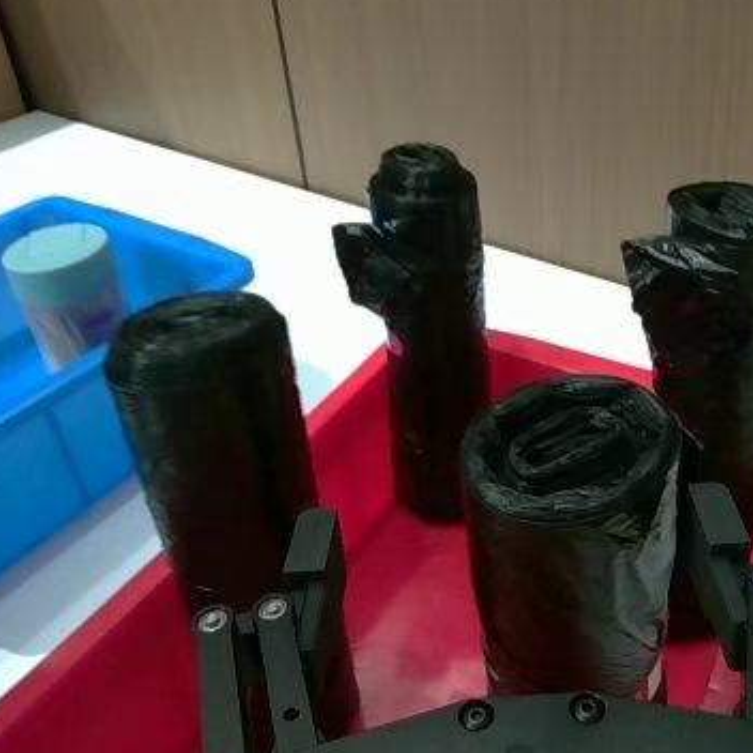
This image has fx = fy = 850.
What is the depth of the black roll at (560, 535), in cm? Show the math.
Actual size ≈ 4.4 cm
Edges: (467, 531), (674, 541)
Apparent size = √((674 − 467)² + (541 − 531)²) = 207 px
Distance from the camera = focal length × actual size / apparent size = 850 × 4.4 / 207 = 18.1 cm
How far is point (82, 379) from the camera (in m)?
0.354
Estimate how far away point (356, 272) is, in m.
0.310
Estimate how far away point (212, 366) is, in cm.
20.3
